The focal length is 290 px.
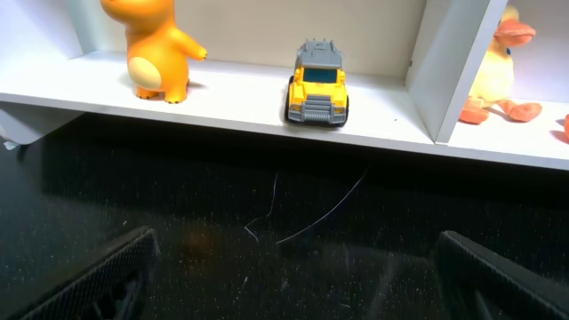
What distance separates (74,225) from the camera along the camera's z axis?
301 millimetres

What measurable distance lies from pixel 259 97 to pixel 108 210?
21.6cm

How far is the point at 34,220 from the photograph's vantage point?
0.305m

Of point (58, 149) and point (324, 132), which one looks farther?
point (58, 149)

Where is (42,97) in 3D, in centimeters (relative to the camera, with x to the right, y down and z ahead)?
(-27.9, -7.5, 33.7)

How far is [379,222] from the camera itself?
1.052 feet

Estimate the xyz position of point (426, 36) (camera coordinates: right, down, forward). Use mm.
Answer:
(188, -157, 362)

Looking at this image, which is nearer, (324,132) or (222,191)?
(324,132)

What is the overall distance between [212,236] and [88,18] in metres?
0.438

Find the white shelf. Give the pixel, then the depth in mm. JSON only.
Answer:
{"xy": [230, 98], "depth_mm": 350}

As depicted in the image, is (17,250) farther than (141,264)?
Yes

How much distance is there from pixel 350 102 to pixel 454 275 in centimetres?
29.2

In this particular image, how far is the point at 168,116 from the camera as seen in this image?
31.6cm

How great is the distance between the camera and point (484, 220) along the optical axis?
329mm

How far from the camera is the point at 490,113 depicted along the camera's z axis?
0.345 meters

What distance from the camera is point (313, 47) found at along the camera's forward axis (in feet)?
0.919

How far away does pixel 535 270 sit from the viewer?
276mm

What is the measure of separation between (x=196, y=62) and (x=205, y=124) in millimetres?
199
